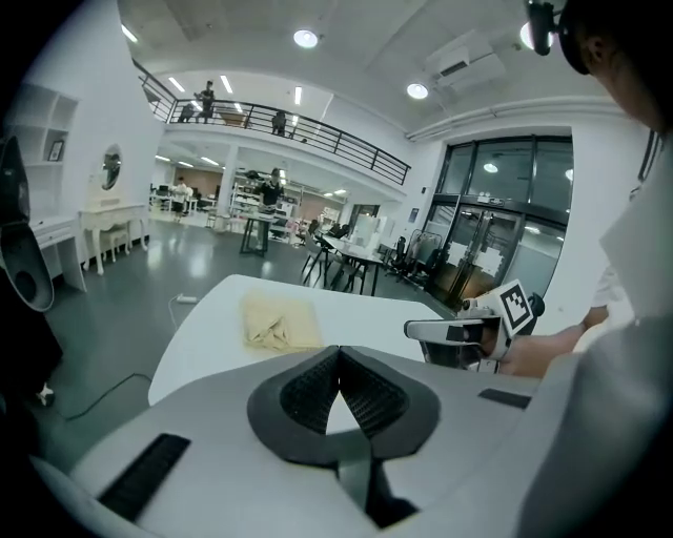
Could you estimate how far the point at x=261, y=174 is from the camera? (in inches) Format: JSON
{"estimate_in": 153.3}
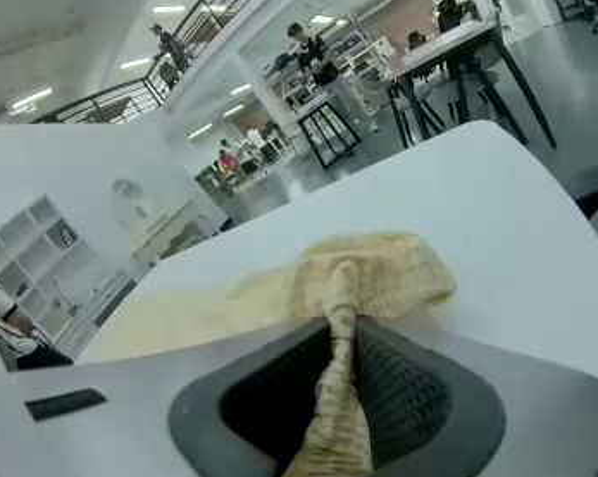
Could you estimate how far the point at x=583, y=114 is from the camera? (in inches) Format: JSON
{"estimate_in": 35.6}
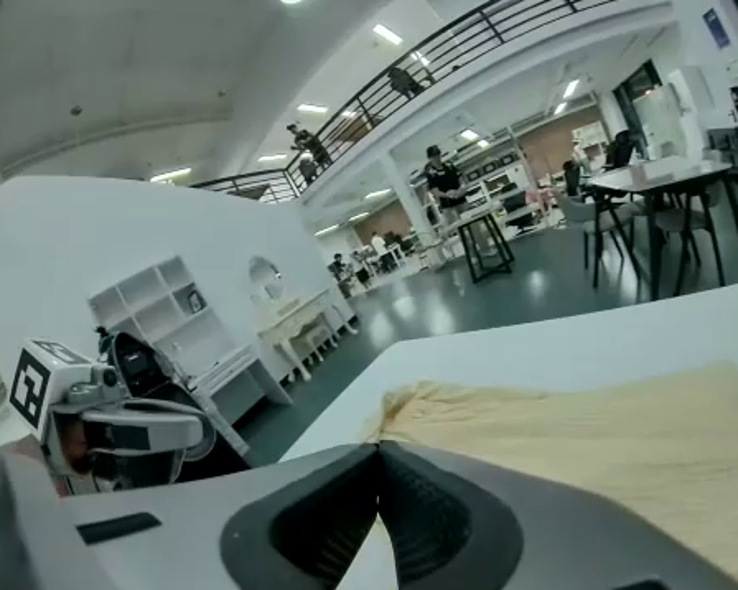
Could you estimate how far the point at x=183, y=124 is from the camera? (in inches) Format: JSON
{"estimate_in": 186.8}
